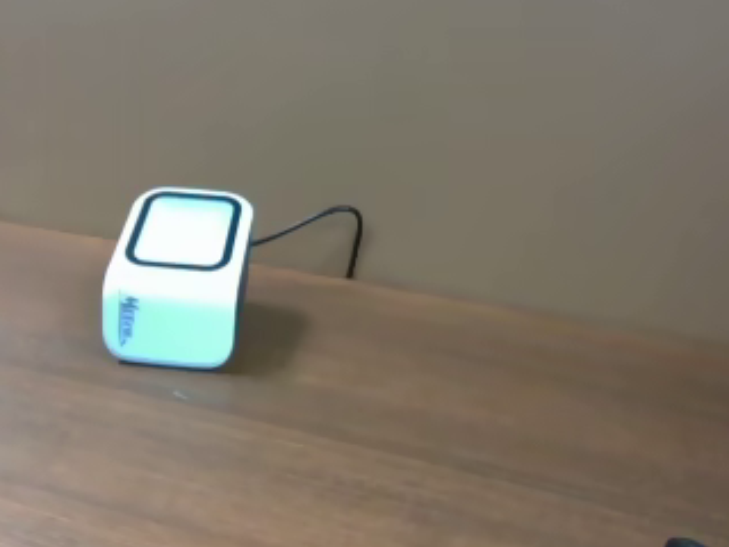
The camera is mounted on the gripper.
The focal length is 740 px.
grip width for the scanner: 9.1 cm
